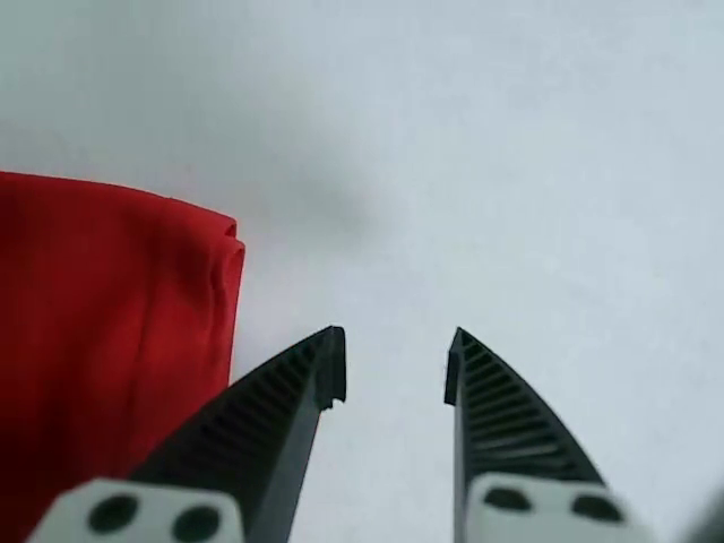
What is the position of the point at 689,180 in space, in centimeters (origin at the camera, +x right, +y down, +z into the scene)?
(11.1, -2.8, 17.2)

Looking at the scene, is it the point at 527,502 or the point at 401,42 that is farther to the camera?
the point at 401,42

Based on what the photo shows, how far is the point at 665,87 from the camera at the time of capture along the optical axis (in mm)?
168

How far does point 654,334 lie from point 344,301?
10.6 centimetres

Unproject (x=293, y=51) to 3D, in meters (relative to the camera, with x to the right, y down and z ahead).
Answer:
(-0.019, -0.066, 0.160)

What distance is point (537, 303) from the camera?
0.173 m

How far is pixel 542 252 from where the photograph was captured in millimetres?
171

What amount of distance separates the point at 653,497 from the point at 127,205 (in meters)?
0.202

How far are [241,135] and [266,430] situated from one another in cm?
10.0

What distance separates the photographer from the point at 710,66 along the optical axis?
0.168 m

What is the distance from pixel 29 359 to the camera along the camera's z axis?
15.2 cm

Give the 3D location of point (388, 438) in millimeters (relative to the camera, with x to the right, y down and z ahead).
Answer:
(11, 59, 174)

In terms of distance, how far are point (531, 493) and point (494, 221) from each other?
0.107 m

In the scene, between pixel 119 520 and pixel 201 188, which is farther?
pixel 201 188

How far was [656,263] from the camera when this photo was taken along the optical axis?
17.4 cm

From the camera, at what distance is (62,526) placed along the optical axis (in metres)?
0.069

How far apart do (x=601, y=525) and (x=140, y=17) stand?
0.564 feet

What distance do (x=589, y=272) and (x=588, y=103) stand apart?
5.5 cm

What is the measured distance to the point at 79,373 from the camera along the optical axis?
0.152 m

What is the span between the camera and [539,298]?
17.2 cm

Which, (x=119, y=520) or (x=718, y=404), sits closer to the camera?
(x=119, y=520)
